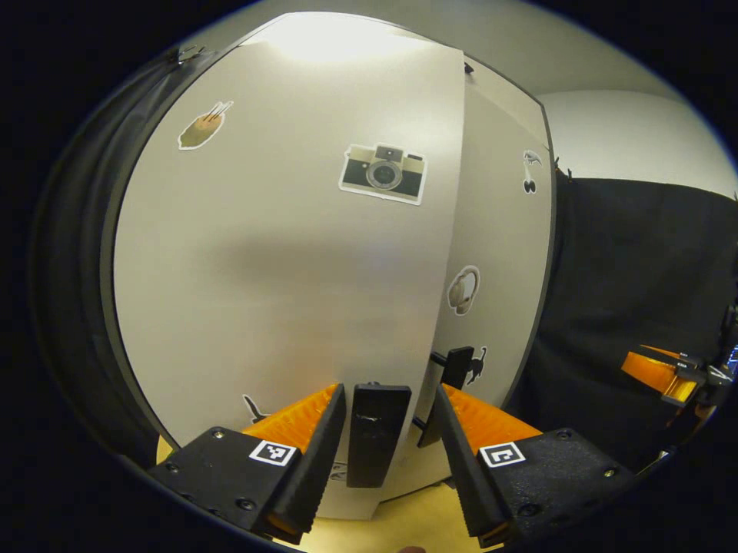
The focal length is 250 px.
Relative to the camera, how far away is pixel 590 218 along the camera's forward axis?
832 mm

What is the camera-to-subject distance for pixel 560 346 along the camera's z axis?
2.298 ft

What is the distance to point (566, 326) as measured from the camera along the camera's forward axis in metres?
0.747

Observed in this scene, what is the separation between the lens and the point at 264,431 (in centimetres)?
8.0

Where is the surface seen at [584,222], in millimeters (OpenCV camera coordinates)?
(1075, -324, 857)

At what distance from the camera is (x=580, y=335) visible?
628 millimetres

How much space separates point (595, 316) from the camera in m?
0.659

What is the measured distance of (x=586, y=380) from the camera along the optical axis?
0.579 m

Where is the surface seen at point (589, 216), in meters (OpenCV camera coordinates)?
(1.107, -0.363, 0.840)

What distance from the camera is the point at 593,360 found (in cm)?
58.2

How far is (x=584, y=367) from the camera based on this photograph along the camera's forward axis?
0.598m
